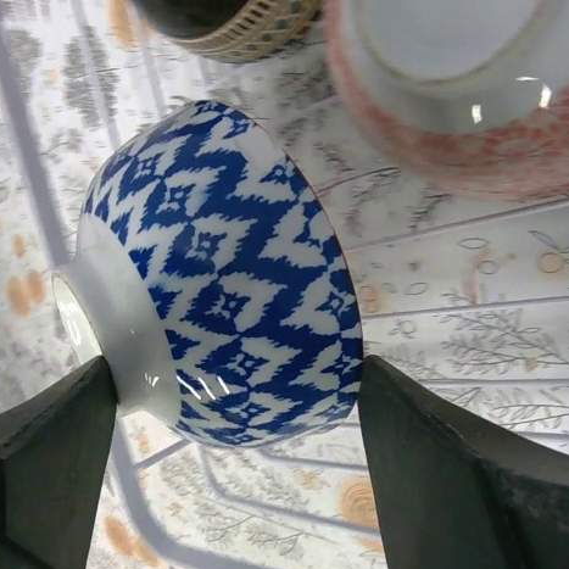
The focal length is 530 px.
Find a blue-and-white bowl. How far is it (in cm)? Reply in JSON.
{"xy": [204, 286], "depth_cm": 11.5}
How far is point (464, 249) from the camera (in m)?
0.215
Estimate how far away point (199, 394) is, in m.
0.125
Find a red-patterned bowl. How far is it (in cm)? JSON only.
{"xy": [517, 94], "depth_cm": 12.5}
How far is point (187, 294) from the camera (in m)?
0.116
